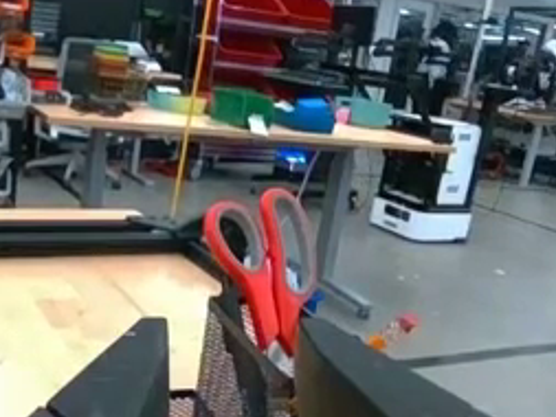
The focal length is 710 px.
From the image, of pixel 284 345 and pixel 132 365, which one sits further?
pixel 284 345

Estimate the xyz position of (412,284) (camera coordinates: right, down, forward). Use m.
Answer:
(0.666, 0.391, 3.774)

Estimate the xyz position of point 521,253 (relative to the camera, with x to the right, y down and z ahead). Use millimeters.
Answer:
(1520, 291, 4797)

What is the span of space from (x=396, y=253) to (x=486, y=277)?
1.646ft

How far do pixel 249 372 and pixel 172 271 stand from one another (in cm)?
38.2

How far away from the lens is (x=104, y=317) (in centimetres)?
60.2

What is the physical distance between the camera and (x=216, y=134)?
251.8cm

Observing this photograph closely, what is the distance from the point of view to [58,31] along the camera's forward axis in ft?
15.69

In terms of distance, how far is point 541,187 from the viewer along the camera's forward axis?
683.4 centimetres

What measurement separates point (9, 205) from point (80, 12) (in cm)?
287.2

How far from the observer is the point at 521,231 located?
5.35m

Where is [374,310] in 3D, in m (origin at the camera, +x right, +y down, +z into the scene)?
(0.423, 0.467, 3.324)

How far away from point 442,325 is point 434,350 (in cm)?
31.6

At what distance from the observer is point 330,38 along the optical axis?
196.58 inches

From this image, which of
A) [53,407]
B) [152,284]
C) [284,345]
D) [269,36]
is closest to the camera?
[53,407]

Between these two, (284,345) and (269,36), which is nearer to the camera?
(284,345)

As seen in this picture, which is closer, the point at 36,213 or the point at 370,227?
the point at 36,213

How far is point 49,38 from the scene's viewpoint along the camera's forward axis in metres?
4.76

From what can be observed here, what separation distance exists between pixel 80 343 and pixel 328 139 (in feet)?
7.32

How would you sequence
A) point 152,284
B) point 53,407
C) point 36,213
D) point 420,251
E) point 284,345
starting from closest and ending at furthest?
point 53,407 < point 284,345 < point 152,284 < point 36,213 < point 420,251

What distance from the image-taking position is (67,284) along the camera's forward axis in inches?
26.09

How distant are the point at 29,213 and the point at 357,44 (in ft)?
14.45

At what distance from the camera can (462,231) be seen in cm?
470.0
